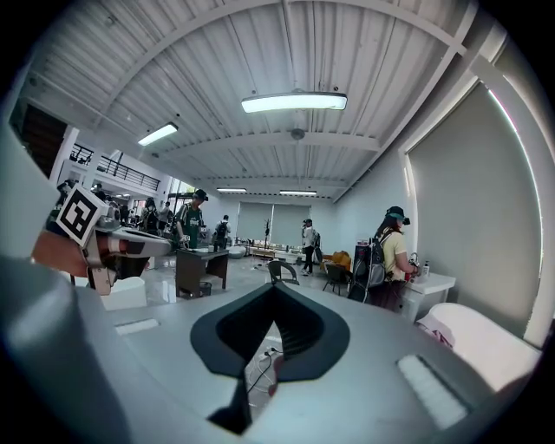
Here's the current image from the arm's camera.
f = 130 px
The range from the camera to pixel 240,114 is 1.79 meters.
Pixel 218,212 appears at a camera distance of 5.57 meters.
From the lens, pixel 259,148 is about 2.72 meters away.
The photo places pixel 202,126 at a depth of 2.00 meters.
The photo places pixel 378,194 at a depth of 2.27 meters.
